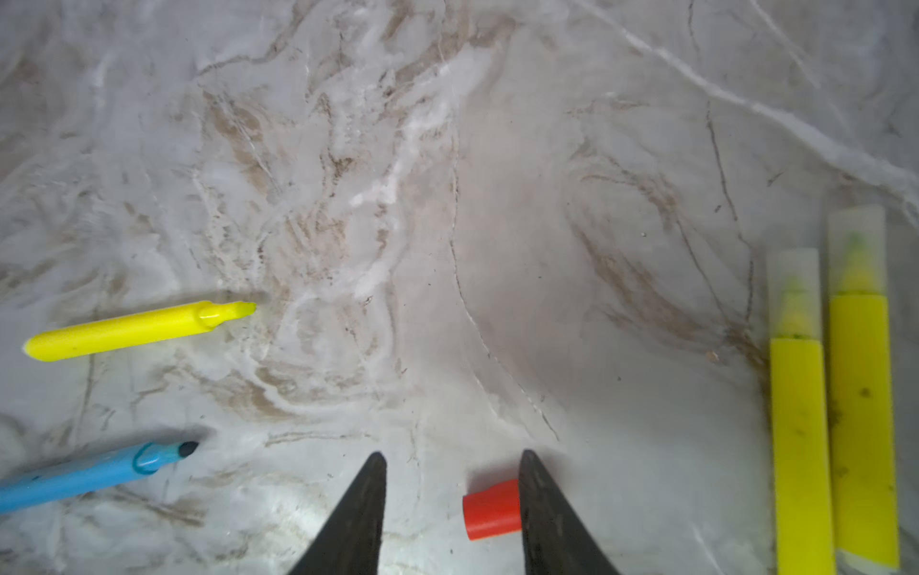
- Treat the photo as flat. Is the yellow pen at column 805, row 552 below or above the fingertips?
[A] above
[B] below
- B
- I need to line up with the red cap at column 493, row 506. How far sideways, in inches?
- 0.7 inches right.
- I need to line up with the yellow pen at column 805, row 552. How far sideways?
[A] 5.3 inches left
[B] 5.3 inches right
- B
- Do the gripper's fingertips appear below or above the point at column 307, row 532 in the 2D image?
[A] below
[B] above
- B
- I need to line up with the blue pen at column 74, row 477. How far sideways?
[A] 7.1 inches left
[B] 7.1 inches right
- A
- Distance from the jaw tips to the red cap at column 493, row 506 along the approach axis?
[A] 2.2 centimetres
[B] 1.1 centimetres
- A
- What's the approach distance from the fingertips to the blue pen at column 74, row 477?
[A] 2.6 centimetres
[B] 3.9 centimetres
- B
